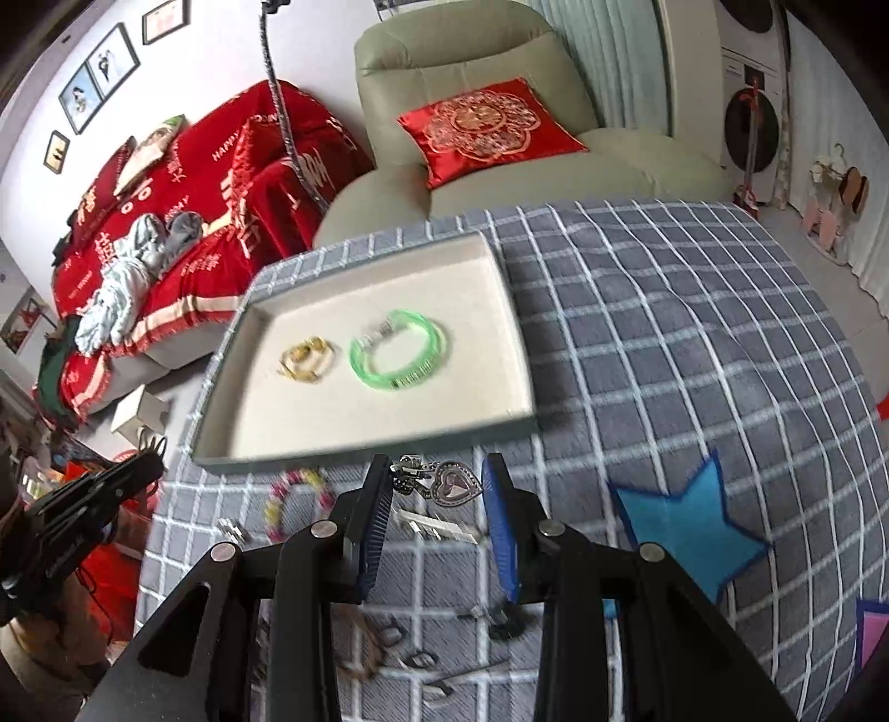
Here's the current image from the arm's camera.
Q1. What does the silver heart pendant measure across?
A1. 1.8 centimeters

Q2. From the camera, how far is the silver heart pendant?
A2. 12.3 centimeters

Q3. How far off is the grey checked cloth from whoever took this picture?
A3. 22.2 centimeters

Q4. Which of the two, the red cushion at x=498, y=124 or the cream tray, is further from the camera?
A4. The red cushion

